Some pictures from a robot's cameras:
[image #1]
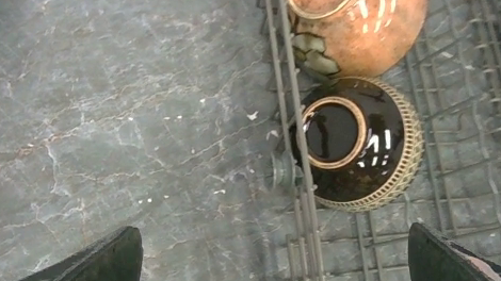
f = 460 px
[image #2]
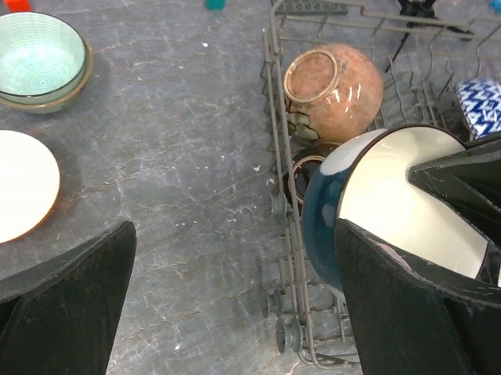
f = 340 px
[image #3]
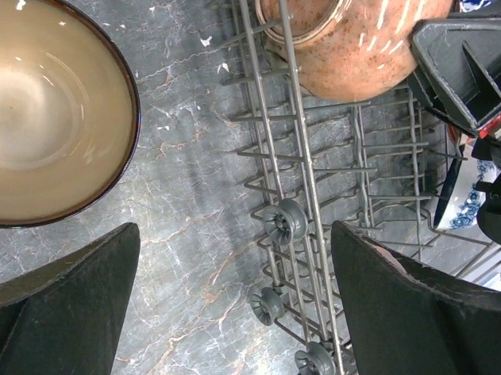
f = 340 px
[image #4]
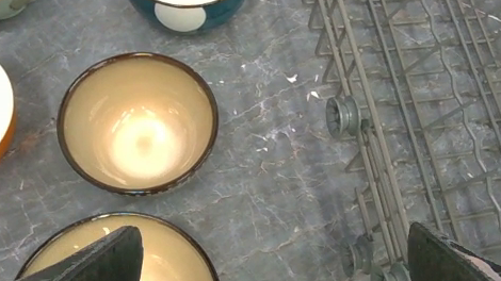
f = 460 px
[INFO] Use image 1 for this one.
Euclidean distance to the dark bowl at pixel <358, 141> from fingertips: 18.9 cm
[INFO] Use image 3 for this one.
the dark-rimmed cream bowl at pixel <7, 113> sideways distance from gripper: left 13.2 cm
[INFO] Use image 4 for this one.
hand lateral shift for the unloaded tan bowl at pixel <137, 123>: left 11.2 cm
